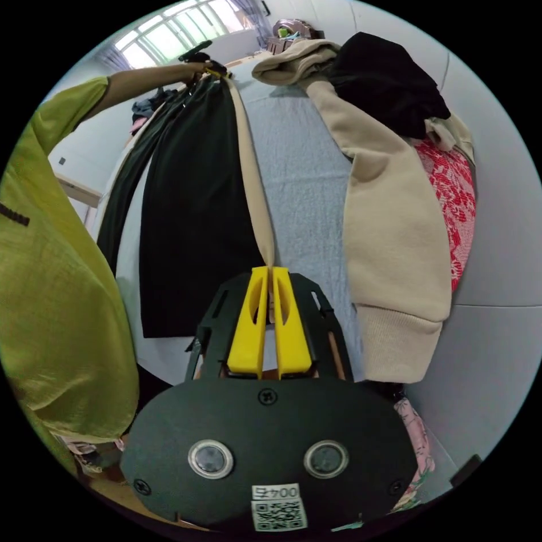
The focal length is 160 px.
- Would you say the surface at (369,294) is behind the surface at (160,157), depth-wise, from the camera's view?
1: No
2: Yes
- 1
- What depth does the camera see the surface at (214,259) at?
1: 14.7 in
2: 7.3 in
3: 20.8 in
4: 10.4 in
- 4
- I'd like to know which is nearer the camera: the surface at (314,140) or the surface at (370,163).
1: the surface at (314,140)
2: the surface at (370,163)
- 2
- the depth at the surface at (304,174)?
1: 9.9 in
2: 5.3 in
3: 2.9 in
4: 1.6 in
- 1
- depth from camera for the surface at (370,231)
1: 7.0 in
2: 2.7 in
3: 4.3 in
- 1
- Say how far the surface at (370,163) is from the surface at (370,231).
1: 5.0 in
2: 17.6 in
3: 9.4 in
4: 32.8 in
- 1
